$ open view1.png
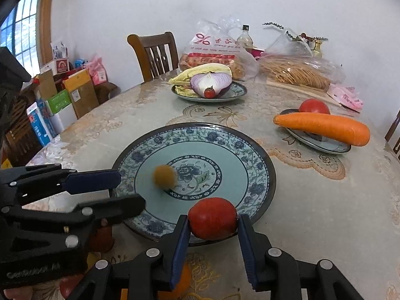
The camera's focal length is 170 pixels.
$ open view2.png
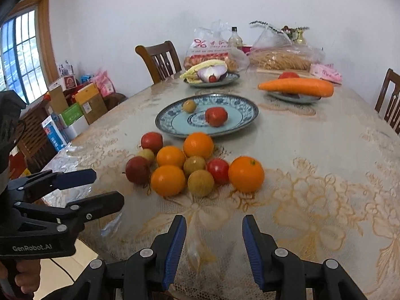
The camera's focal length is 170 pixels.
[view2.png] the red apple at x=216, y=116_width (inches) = 1.4
